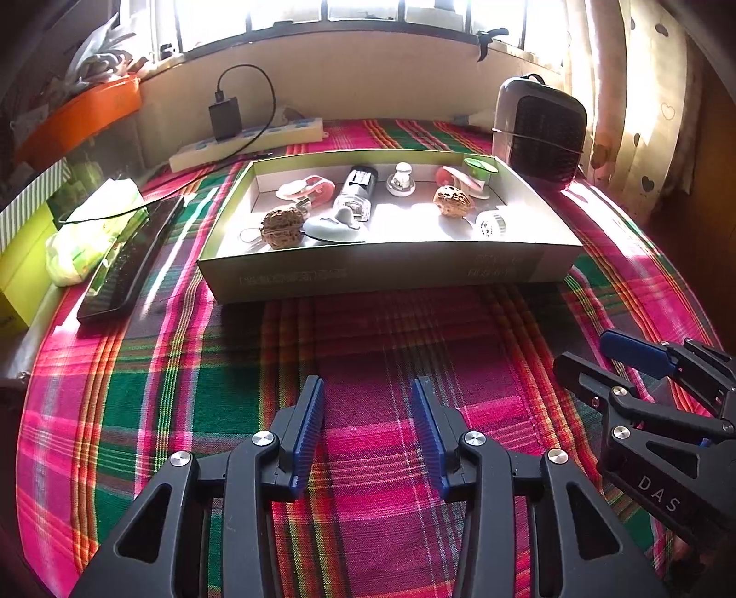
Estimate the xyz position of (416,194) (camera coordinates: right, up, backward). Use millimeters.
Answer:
(44, 107, -239)

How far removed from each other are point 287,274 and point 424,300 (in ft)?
0.26

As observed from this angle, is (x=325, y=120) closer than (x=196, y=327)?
No

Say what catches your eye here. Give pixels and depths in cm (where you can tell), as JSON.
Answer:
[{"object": "white roll", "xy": [490, 224], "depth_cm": 18.0}, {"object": "power strip", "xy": [273, 139], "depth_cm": 34.0}, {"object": "dark-capped clear bottle", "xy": [359, 190]}, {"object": "green-lidded cup", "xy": [478, 172], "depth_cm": 22.0}, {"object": "grey rounded gadget", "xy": [334, 225], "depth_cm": 16.6}, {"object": "shallow cardboard box", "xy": [368, 271], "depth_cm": 15.1}]

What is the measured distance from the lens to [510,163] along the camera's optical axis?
0.852ft

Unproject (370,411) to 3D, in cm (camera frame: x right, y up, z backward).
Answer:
(0.1, -4.4, -12.2)

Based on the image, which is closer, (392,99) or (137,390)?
(137,390)

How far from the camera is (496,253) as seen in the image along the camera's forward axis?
0.487 feet

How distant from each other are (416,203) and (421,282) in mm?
102

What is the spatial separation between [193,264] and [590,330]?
29.1 centimetres

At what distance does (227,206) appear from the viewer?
6.69 inches

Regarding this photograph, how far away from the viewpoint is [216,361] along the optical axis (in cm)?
13.5

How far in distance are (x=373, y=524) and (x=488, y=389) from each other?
3.24 inches

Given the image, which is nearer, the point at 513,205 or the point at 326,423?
the point at 326,423

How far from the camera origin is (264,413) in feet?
0.39

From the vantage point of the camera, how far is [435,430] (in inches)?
3.28

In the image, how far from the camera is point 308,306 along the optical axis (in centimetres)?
15.8

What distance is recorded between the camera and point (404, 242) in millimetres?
138
